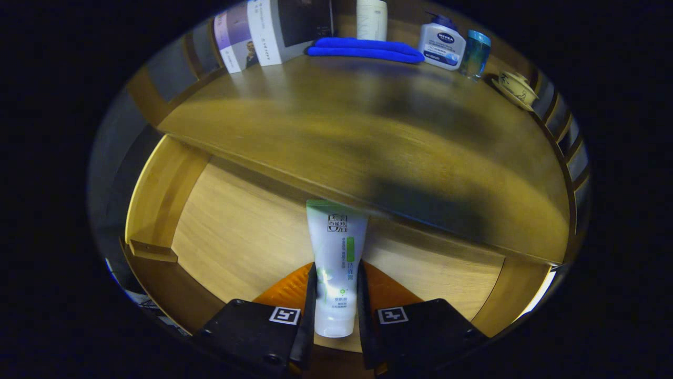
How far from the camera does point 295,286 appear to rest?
3.67 inches

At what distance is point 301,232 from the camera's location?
0.17 metres

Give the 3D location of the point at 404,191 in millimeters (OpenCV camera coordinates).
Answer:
(24, -2, 61)

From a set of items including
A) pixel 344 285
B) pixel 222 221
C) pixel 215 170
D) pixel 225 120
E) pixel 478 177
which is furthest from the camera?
pixel 215 170

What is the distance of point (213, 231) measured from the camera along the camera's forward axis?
171 millimetres

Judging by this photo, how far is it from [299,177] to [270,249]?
0.440 feet

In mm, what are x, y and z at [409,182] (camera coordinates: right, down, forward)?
(27, -6, 63)

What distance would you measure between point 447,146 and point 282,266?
17.7 centimetres

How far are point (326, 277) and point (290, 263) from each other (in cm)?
6.1

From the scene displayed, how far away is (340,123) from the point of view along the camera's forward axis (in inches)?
3.02

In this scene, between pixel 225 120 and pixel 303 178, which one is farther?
pixel 225 120

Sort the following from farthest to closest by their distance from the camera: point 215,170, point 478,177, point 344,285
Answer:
point 215,170 > point 344,285 > point 478,177

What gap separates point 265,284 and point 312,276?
7.9cm

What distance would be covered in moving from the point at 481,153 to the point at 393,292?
4.11 inches

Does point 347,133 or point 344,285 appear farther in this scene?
point 344,285

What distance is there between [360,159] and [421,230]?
4.0 centimetres

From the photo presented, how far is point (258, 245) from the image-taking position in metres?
0.16

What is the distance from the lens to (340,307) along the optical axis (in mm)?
105

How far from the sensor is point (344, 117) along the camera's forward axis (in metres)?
0.08

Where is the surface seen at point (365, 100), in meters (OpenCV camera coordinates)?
(0.015, -0.065, 0.086)

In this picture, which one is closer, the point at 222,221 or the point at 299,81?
the point at 299,81

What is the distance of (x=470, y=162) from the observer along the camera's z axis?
0.07 meters

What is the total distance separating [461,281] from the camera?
134mm
